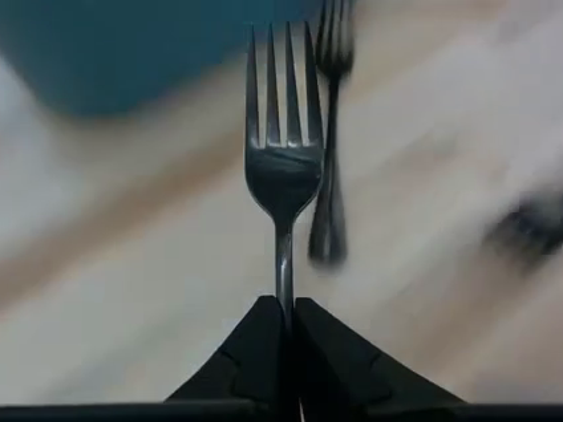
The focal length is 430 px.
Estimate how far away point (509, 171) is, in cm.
20.9
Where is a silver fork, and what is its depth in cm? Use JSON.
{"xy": [283, 163], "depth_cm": 11.3}
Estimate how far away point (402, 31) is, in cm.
27.3
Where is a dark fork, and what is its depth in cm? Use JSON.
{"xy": [336, 35], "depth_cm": 27.3}
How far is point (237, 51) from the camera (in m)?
0.25
